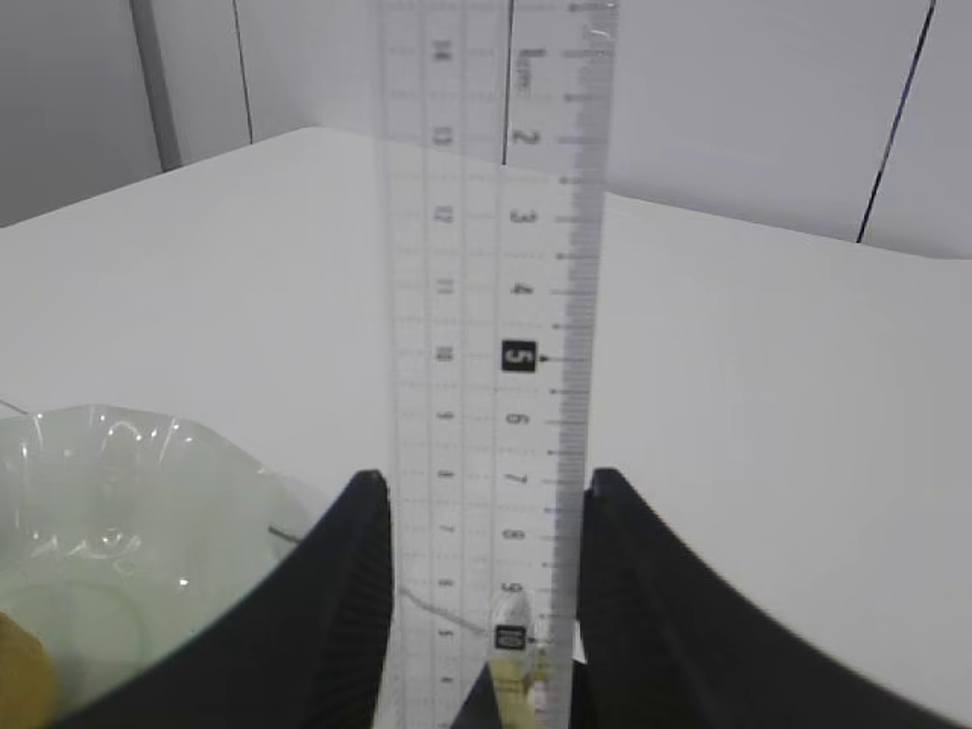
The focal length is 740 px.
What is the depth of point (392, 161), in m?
0.105
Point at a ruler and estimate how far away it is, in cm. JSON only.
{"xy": [494, 84], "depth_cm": 10.0}
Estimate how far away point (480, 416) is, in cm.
11.5
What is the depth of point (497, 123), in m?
0.101
